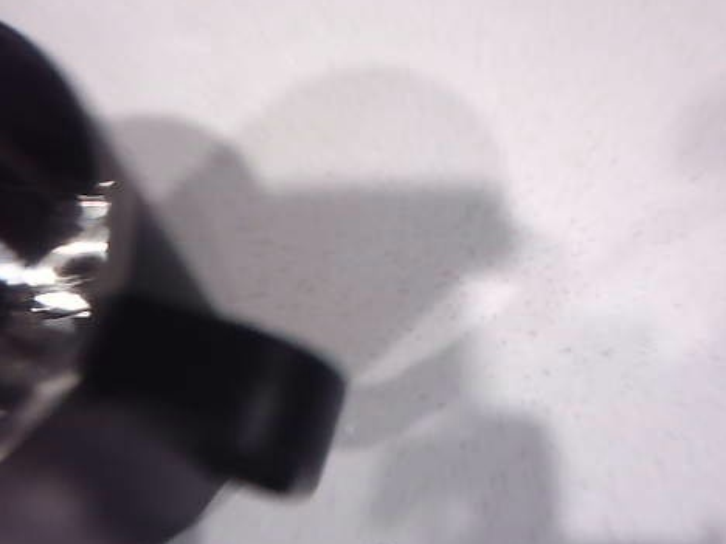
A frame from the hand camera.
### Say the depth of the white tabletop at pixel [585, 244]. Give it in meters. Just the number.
0.209

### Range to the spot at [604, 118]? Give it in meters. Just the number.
0.225

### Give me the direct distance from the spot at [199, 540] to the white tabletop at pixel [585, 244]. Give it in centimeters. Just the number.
13.6

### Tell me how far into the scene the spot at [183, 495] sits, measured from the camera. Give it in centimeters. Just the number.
16.4

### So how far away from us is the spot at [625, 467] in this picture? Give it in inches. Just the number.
7.3

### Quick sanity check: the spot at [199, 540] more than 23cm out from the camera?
No

